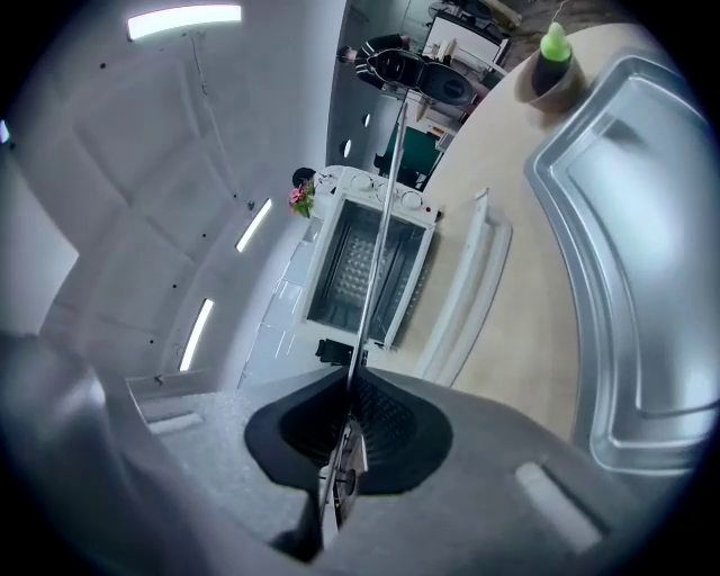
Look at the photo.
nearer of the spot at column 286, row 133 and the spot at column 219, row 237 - The spot at column 286, row 133.
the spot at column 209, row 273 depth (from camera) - 9.3 ft.
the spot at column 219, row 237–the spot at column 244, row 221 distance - 2.5 ft.
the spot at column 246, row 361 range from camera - 10.6 ft.
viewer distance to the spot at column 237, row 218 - 10.4 ft.
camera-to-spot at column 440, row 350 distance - 0.7 ft.
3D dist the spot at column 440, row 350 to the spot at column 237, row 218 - 14.2 ft.
